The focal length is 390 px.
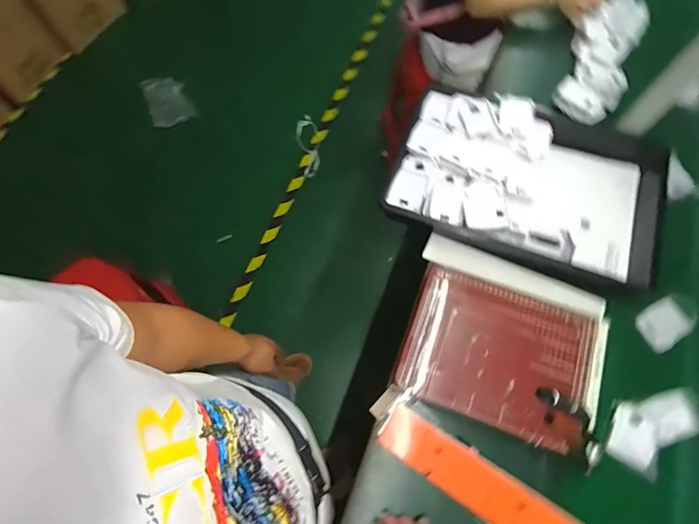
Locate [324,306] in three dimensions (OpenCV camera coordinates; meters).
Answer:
(-0.104, 0.182, 1.594)

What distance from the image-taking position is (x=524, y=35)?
1.16 meters

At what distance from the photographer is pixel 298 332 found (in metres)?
1.55

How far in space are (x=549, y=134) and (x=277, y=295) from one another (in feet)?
3.73

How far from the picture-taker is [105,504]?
0.655 feet

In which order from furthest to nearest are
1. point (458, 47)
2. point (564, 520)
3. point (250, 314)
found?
point (250, 314)
point (458, 47)
point (564, 520)

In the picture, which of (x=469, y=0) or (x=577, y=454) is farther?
(x=469, y=0)

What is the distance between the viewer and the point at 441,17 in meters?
1.15

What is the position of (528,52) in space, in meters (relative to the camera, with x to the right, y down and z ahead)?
(0.539, -0.632, 1.166)

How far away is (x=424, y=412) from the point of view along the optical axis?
0.72m

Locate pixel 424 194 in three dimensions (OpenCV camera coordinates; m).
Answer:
(0.161, -0.144, 0.826)

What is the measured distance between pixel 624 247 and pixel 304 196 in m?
1.24

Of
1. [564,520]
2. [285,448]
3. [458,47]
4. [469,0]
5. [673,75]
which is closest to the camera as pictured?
[285,448]

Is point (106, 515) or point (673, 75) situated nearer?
point (106, 515)

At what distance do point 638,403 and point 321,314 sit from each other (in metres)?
1.08

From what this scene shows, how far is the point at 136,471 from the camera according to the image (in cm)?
22.2

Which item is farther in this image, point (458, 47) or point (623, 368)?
point (458, 47)

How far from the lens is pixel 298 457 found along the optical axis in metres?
0.45

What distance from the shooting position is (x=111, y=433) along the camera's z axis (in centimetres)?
22.3

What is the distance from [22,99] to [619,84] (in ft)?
7.98

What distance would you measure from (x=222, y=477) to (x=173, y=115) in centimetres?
209.5

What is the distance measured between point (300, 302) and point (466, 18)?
114.0 cm

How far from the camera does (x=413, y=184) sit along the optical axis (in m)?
0.83
